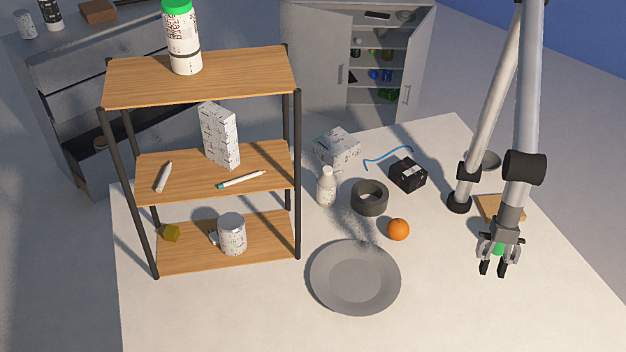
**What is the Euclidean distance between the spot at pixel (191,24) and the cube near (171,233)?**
about 2.1 ft

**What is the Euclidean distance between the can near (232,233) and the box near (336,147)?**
about 1.7 ft

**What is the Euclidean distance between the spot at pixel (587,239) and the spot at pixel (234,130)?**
about 7.1 ft

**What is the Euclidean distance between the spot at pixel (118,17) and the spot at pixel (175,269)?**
about 5.4 ft

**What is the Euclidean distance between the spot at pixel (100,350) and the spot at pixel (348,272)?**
about 4.3 ft

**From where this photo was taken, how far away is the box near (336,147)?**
about 5.6 ft

